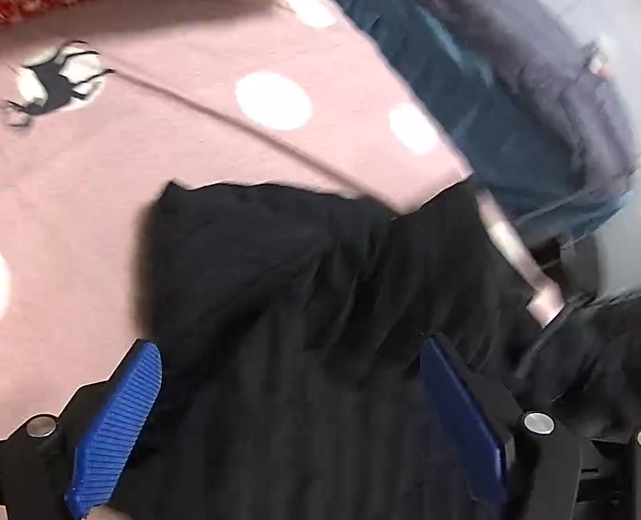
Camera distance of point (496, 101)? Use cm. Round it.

88 centimeters

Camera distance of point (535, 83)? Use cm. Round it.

79 centimeters

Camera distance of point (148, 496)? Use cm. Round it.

21 centimeters

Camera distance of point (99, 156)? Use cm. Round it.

28 centimeters

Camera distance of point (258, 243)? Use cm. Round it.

26 centimeters

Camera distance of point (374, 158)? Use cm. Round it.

44 centimeters

